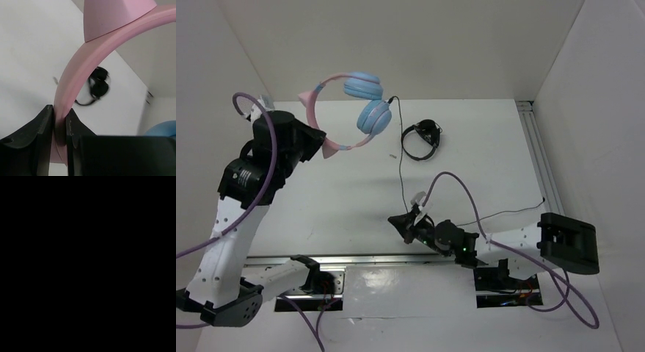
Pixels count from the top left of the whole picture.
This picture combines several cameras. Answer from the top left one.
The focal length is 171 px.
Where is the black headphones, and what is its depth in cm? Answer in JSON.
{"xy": [96, 87], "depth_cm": 65.5}
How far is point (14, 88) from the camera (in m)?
0.49
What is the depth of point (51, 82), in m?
0.57
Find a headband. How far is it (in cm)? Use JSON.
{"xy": [74, 76], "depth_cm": 11.2}
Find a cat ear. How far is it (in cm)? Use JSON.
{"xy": [113, 7], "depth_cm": 10.8}
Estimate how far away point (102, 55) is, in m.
0.11
